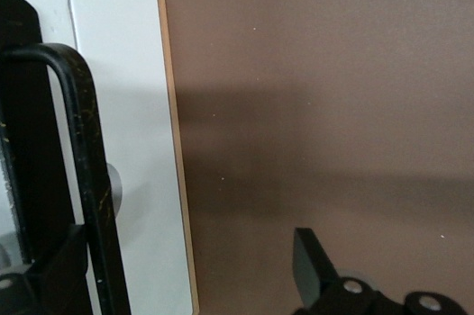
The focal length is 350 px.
* **hand-cam up/down offset from the tool axis to the drawer at (117, 121):** 5 cm up
* **hand-cam up/down offset from the tool axis to the black loop handle at (89, 166):** 4 cm up
* **fingertip-to-black loop handle at (89, 166) lateral offset:** 4 cm left
* **forward gap from the fingertips along the tool axis to the drawer at (117, 121):** 6 cm
